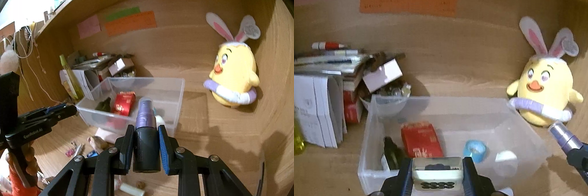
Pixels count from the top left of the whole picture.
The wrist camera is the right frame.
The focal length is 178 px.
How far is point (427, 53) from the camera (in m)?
0.38
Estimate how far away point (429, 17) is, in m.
0.34
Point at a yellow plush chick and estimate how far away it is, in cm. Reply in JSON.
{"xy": [543, 93], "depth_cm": 34.9}
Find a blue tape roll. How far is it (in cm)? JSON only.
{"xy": [475, 149], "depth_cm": 29.4}
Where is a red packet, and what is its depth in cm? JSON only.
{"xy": [421, 139], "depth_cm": 29.0}
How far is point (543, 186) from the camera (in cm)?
25.7
